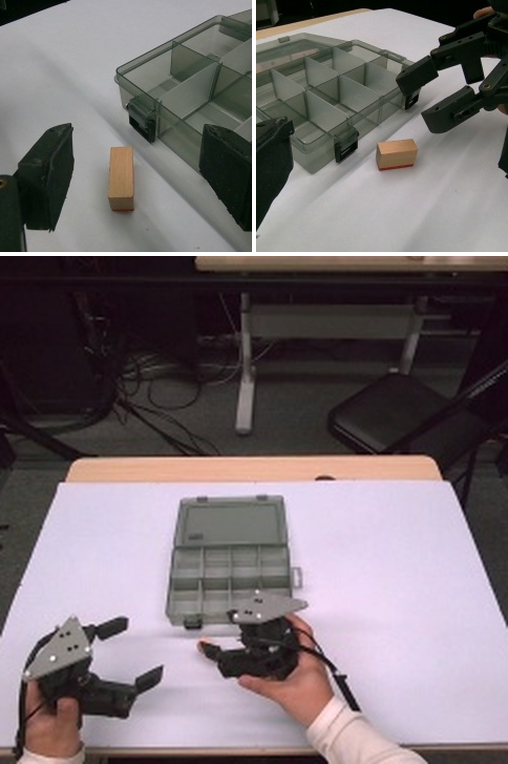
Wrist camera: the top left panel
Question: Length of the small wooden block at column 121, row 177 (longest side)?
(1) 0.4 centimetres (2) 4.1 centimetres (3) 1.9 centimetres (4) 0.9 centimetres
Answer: 2

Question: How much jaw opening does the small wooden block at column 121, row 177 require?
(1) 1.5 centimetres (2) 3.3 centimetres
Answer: 1

